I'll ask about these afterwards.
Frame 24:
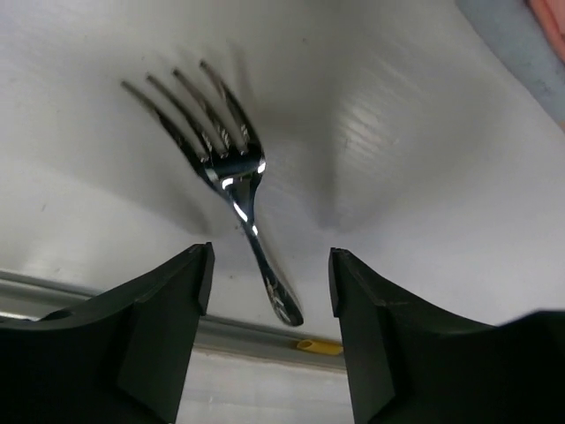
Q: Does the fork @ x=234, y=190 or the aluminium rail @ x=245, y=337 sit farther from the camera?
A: The aluminium rail sits farther back.
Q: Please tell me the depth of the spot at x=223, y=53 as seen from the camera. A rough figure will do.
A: It's roughly 0.09 m from the lens.
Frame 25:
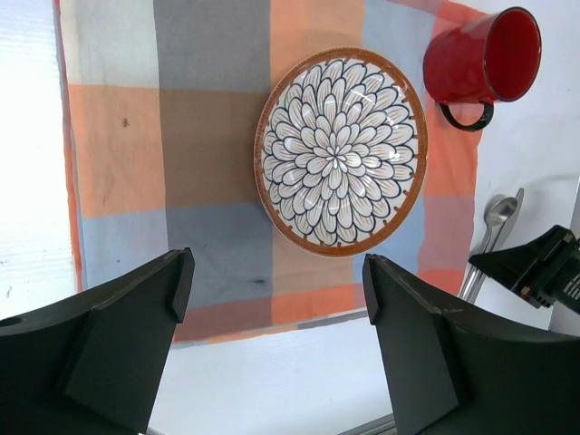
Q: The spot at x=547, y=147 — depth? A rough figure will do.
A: Close to 0.55 m.
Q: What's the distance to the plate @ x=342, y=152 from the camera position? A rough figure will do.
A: Approximately 0.38 m.
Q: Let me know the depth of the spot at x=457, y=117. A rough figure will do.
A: I'd estimate 0.44 m.
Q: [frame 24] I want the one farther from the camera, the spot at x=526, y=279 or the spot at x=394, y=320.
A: The spot at x=526, y=279 is deeper.
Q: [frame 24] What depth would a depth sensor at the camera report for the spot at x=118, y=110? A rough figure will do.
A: I'd say 0.11 m.
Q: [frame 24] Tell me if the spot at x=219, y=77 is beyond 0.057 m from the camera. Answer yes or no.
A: yes
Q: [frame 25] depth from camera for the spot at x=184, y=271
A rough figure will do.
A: 0.15 m from the camera.
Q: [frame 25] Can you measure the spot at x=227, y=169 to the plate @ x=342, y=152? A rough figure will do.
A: About 0.13 m apart.
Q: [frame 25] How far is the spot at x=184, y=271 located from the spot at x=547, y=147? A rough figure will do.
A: The distance is about 0.62 m.
